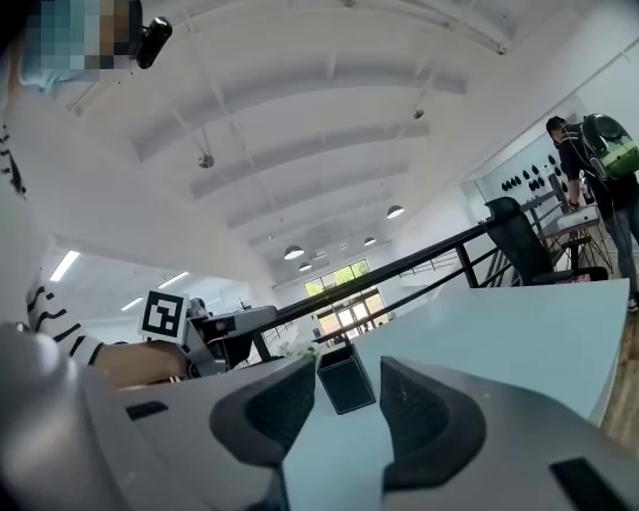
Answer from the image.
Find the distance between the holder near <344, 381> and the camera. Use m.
0.31 m.
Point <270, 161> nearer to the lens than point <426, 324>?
Nope.
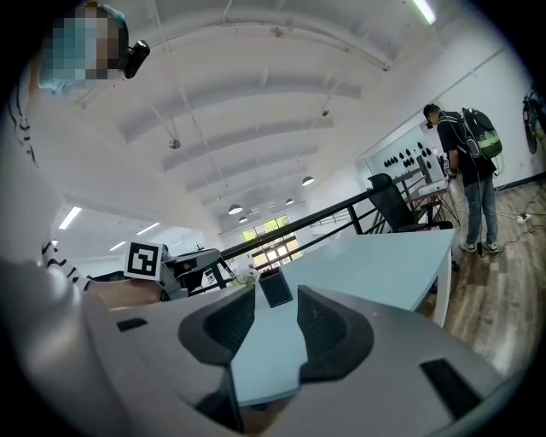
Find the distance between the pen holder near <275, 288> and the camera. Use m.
0.44 m.
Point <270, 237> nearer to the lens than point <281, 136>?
Yep.
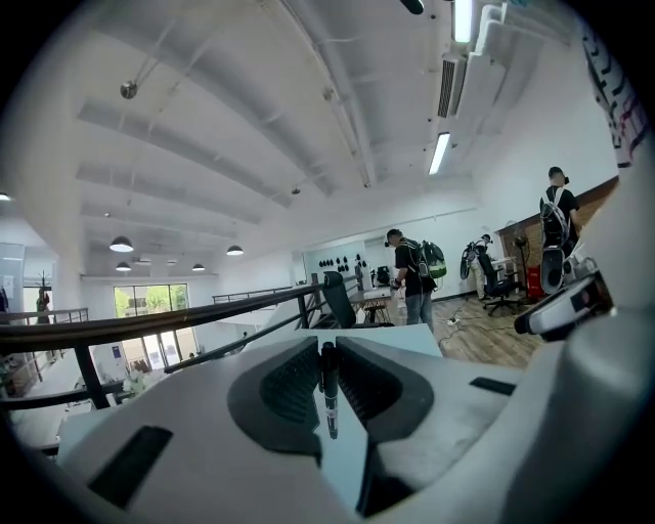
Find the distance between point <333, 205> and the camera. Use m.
4.81 m.
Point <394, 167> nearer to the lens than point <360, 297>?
Nope.
